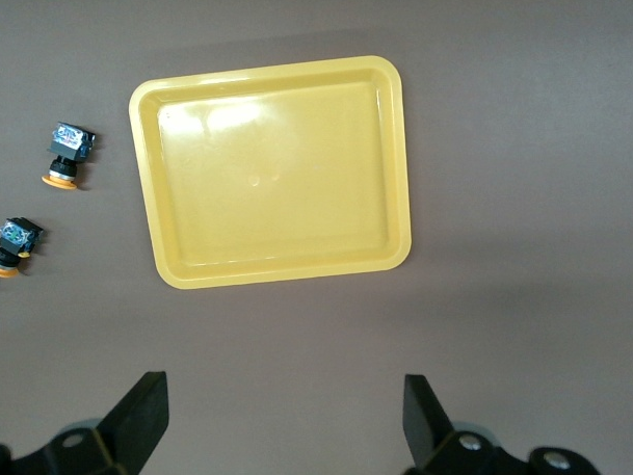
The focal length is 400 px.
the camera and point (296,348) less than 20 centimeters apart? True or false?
False.

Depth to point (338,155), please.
~52.8 centimeters.

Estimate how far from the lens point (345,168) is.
~53.1 centimeters.

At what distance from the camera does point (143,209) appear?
~54.5 centimeters.

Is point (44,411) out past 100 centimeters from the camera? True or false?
False.

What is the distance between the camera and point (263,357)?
~58.1 centimeters.

